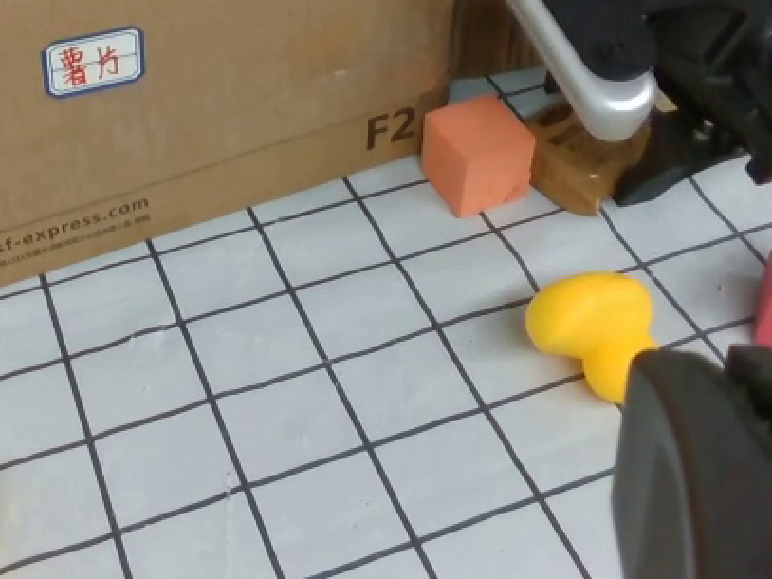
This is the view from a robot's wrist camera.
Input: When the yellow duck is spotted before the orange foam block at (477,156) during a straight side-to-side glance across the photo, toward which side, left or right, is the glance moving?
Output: left
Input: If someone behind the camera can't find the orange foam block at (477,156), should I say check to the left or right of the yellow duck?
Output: left
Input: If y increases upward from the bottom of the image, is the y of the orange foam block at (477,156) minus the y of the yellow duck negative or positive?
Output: positive
